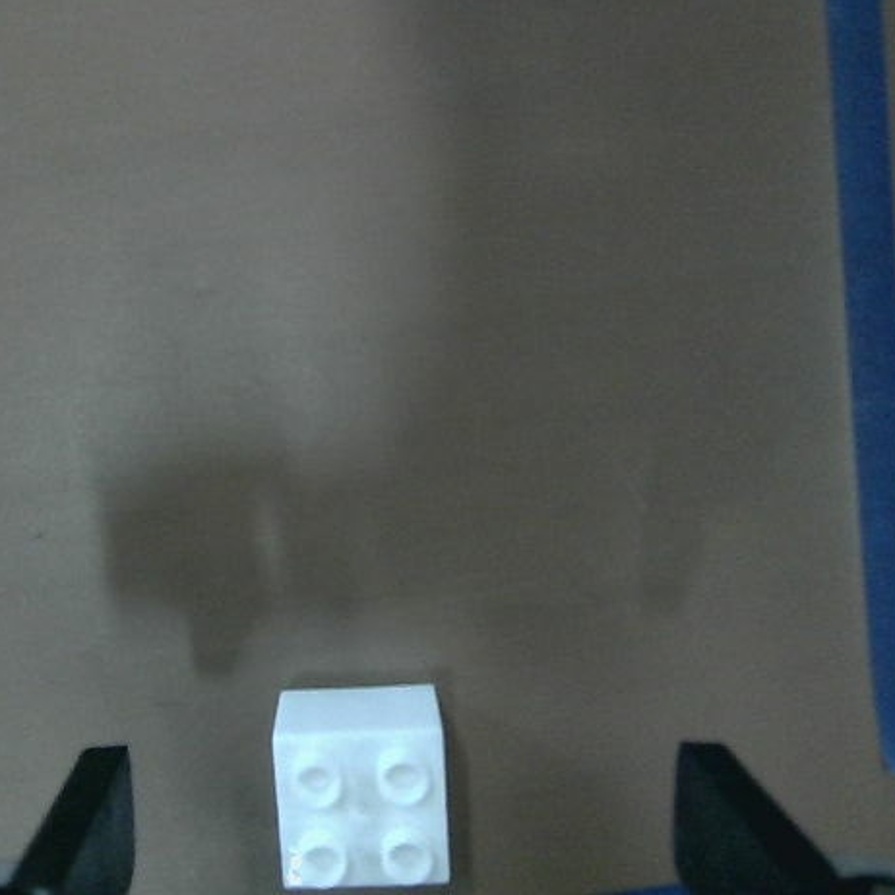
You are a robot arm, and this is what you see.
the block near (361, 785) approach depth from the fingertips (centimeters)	1.2
